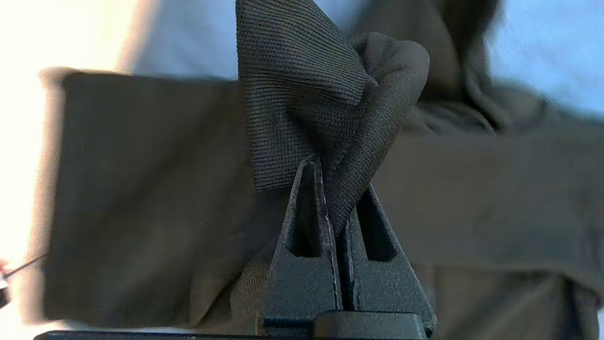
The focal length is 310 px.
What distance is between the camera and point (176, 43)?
30.4 cm

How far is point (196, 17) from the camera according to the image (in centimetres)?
30.5

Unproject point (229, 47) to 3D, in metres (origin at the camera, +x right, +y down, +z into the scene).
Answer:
(-0.074, -0.129, 0.310)

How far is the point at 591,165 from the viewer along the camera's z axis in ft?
1.275

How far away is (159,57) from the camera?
0.302m

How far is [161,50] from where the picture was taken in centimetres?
30.2

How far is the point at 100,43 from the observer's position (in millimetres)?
296

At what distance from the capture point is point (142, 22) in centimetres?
30.0

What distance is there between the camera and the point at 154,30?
302 millimetres

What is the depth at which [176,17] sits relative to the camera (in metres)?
0.304
